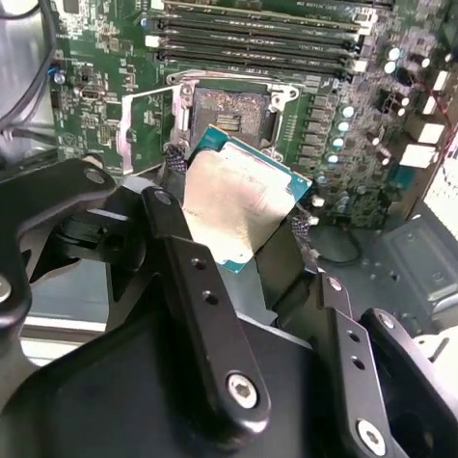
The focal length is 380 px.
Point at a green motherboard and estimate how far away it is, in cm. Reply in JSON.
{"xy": [291, 76], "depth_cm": 29.0}
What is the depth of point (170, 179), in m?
0.131
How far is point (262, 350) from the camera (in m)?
0.081
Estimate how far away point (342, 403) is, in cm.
7.0
